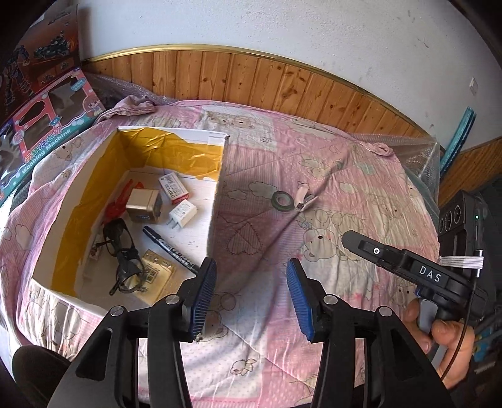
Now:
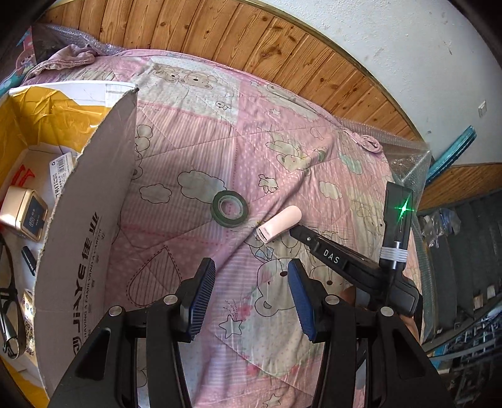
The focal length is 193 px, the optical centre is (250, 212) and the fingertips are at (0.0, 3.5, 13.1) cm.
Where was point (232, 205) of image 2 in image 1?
[283, 199]
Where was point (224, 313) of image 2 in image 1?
[285, 257]
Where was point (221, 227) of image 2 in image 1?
[279, 211]
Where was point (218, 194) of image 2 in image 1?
[274, 193]
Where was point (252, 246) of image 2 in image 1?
[298, 221]
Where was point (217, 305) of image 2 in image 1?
[281, 253]
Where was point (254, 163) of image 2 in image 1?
[293, 175]
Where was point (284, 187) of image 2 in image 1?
[314, 187]
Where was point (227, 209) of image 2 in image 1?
[281, 201]
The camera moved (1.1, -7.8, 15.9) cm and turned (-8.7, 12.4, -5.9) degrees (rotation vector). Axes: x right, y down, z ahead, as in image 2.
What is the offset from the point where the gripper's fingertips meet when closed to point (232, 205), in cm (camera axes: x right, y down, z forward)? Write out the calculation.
Match in image 1: (283, 199)
Lens distortion: small
Without the rotation = (283, 199) rotated by (8.7, -12.4, 5.9) degrees = (244, 171)
Disparity in y = 171 − 205 = -34 px
Pixels from centre = 171 − 212 = -41 px
Depth = (focal length × move down − pixels from centre × move ahead) / disparity = (193 × (-7.8) − (-41) × 15.9) / (-34) = (-1505.4 − (-651.9)) / (-34) = -853.5 / (-34) = 25.1 cm
Right of the camera = (x − centre x) × depth / focal length = (232 − 250) × 25.1 / 193 = -2.3 cm
Down from the camera = (y − centre y) × depth / focal length = (205 − 212) × 25.1 / 193 = -0.9 cm
From the fingertips = (right, down, depth) − fingertips = (-2.3, -0.9, 25.1) − (0.0, 3.5, 13.1) = (-2.3, -4.4, 12.0) cm
Between the fingers? no
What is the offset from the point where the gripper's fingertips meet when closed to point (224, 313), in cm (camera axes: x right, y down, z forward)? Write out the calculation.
Match in image 1: (285, 257)
Lens distortion: too large to triangulate
Estimated depth ≈ 18.9 cm
Right of the camera ≈ -2.9 cm
Down from the camera ≈ 11.0 cm
From the fingertips = (right, down, depth) − fingertips = (-2.9, 11.0, 18.9) − (0.0, 3.5, 13.1) = (-2.9, 7.5, 5.8) cm
Between the fingers? no
